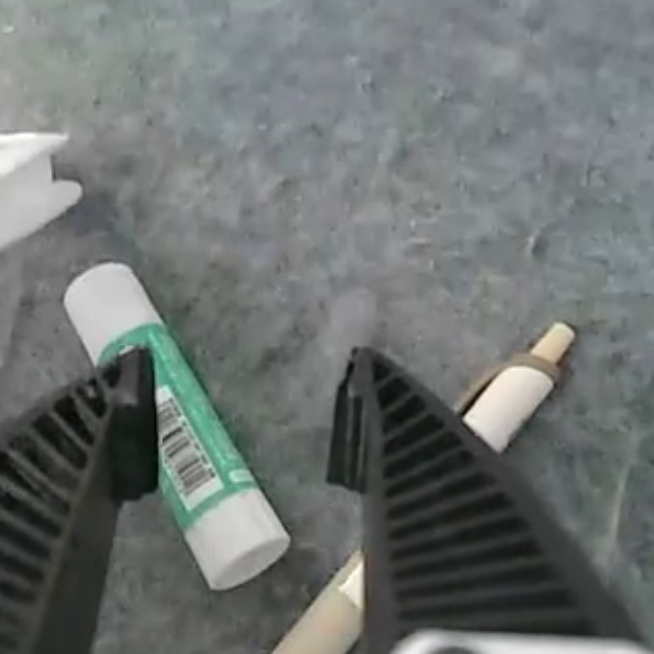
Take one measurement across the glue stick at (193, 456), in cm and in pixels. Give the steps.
Actual span ≈ 8.7 cm
Opposite edges: (93, 268), (256, 575)
Span in the image = sqrt((256 - 93)^2 + (575 - 268)^2) = 348 px
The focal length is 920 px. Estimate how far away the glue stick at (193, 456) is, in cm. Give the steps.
Depth = focal length * actual span / span in the image = 920 * 8.7 / 348 = 23.0 cm
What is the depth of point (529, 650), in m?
0.078
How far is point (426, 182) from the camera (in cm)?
24.0
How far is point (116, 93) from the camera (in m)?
0.281
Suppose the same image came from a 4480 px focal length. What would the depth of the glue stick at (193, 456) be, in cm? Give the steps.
Depth = focal length * actual span / span in the image = 4480 * 8.7 / 348 = 112.0 cm
